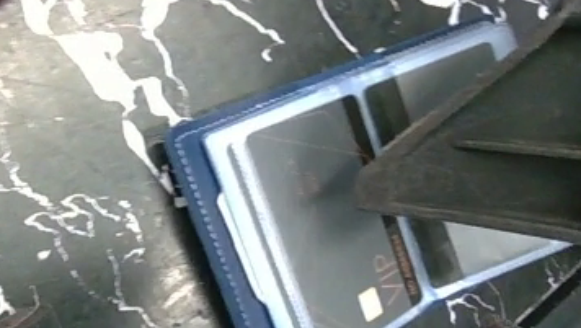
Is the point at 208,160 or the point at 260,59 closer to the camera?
the point at 208,160

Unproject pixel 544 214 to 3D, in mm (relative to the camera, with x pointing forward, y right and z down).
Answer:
(204, 73, 15)

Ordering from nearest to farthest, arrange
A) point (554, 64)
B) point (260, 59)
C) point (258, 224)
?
1. point (554, 64)
2. point (258, 224)
3. point (260, 59)

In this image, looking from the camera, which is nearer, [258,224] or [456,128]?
[456,128]

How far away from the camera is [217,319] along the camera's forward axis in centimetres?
24.9

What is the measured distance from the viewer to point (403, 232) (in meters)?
0.271

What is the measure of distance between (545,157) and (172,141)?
11.7 centimetres

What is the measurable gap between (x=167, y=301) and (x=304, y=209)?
2.29 inches

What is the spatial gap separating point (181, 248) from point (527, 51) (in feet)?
0.420

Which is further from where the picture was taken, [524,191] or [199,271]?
[199,271]

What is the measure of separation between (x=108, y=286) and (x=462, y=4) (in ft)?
0.616

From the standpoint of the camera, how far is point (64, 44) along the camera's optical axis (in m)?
0.233

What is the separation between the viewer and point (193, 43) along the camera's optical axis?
0.831 ft

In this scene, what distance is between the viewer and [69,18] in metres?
0.235

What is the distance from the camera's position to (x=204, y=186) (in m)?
0.236

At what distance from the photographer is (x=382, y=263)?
0.266m

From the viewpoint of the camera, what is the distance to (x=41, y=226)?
0.225 meters

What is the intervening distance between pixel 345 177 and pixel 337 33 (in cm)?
5.8

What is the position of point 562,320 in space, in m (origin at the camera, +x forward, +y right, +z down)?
(0.325, 0.127, 0.073)

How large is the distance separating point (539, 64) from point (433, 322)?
129 millimetres

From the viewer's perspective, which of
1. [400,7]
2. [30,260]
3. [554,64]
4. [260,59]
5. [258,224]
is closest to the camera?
[554,64]

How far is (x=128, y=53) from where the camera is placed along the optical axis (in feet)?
0.795

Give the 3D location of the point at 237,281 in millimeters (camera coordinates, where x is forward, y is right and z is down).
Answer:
(238, -18, 40)
